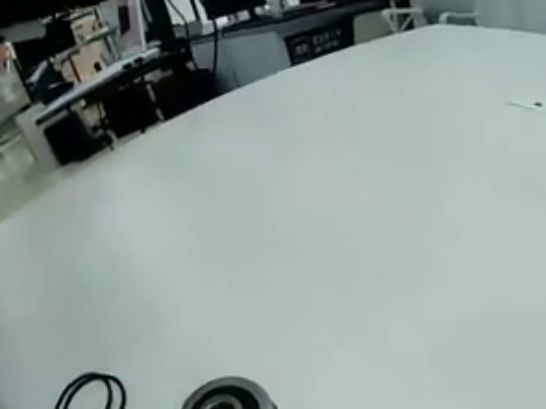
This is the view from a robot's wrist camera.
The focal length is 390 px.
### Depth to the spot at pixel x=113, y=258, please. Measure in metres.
About 0.30 metres.

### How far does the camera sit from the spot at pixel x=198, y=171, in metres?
About 0.40 metres.

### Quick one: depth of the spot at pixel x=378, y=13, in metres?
About 2.22 metres.

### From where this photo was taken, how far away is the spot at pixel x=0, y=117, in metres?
About 4.30 metres.

